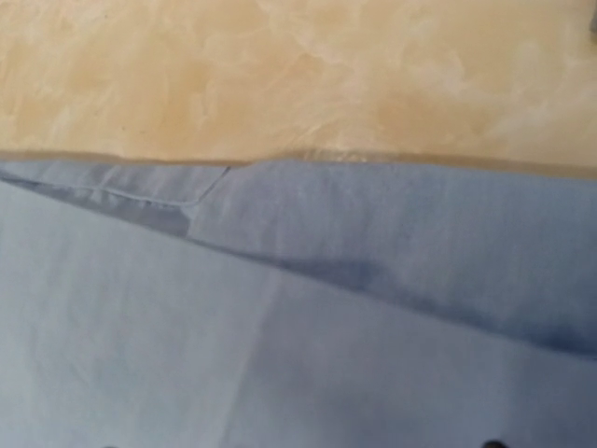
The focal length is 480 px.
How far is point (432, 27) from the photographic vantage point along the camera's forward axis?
0.525 feet

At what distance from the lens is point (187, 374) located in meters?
0.159

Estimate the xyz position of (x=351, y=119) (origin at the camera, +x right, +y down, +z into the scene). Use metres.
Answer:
(0.020, -0.037, 0.166)

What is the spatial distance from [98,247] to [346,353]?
4.07 inches

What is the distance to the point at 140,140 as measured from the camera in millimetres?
195

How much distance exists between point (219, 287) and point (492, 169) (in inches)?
3.89

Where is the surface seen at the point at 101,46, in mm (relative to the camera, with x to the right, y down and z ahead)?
(-92, -85, 211)

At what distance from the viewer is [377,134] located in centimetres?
16.2

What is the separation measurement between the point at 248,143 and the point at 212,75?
0.035m

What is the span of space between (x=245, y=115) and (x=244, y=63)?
0.022m

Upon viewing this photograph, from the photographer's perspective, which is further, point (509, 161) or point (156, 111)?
point (156, 111)

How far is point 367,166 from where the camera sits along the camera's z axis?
0.512 ft

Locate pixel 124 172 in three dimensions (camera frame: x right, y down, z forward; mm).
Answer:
(-69, -21, 187)

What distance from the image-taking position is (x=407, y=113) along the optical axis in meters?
0.159

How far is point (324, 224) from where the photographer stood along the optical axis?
0.154m

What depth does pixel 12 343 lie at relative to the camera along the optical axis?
186 millimetres

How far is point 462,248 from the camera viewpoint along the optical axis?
0.138m

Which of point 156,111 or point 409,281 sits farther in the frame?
point 156,111

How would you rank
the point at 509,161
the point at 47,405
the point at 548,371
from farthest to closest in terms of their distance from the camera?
the point at 47,405 > the point at 509,161 > the point at 548,371

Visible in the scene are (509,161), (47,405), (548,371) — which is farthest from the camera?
(47,405)

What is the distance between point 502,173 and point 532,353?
0.181 feet

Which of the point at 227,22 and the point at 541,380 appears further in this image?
the point at 227,22

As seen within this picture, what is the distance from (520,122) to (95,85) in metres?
0.181
